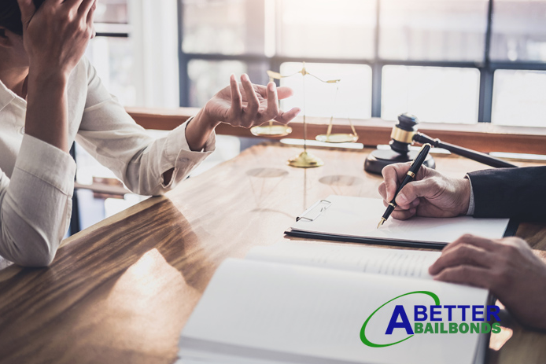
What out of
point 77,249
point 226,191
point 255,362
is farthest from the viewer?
point 226,191

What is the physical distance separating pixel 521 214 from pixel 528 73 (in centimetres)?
385

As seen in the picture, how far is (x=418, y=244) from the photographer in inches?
35.6

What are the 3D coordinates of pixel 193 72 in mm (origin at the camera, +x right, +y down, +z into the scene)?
(-757, -1037, 5261)

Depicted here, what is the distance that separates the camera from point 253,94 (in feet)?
3.81

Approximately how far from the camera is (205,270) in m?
0.84

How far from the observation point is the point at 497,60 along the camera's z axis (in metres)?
4.48

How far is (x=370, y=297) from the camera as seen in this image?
62cm

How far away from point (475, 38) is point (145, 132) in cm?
378

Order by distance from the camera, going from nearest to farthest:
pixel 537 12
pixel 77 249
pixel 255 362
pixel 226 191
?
pixel 255 362 < pixel 77 249 < pixel 226 191 < pixel 537 12

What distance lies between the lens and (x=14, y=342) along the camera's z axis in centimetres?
64

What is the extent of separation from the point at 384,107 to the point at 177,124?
327 cm

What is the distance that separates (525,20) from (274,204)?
3.97m

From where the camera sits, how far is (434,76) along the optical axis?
4.65 m

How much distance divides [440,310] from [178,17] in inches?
196

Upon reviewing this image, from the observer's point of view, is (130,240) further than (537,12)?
No

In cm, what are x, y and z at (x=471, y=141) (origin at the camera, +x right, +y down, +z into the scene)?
(57, -12, 160)

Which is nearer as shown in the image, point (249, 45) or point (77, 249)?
point (77, 249)

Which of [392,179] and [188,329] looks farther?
[392,179]

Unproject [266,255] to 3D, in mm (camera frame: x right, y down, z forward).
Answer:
(-10, 106, 796)

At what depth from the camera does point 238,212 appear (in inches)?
43.9

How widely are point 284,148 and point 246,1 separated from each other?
3510 mm

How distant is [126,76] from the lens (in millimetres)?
5295
